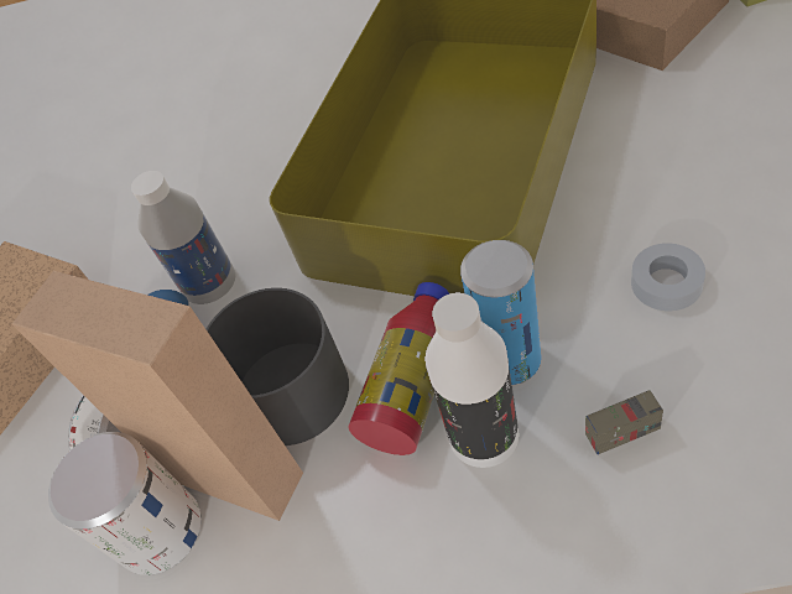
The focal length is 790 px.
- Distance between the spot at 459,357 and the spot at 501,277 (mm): 80
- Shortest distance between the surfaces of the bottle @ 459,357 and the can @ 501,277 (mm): 18
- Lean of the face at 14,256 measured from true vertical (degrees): 90
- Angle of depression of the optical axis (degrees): 52
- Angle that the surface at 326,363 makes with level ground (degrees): 90
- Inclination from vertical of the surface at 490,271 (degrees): 90
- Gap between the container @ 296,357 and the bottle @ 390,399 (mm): 24
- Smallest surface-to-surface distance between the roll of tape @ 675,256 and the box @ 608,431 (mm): 98
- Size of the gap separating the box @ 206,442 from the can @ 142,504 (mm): 4
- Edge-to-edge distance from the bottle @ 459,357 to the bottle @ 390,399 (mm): 15
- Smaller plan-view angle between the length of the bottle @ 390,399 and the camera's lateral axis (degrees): 72
